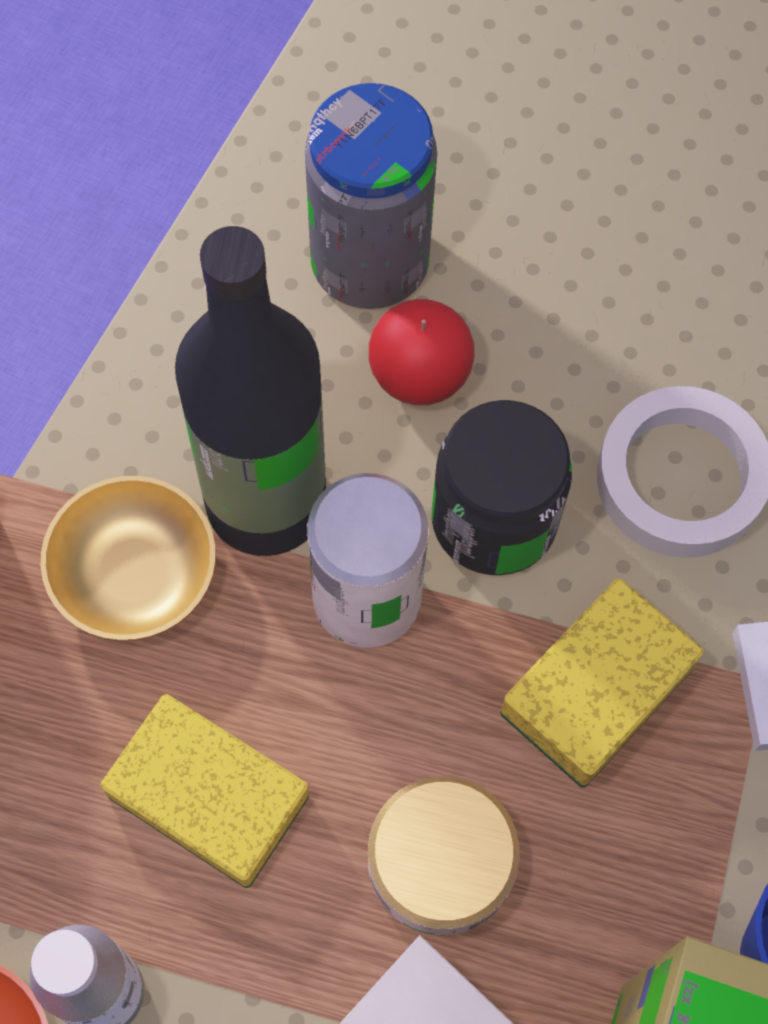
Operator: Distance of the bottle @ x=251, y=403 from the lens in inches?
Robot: 34 inches
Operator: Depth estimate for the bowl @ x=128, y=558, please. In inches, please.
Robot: 41 inches
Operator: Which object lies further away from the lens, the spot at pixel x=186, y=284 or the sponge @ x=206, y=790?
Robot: the spot at pixel x=186, y=284
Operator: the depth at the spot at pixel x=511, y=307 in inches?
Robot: 44 inches
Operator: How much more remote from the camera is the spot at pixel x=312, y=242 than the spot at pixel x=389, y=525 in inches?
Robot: 6 inches
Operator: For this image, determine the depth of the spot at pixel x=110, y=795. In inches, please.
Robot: 38 inches
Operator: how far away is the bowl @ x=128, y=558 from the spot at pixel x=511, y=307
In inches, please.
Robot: 12 inches
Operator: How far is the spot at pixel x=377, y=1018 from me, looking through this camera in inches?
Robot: 35 inches
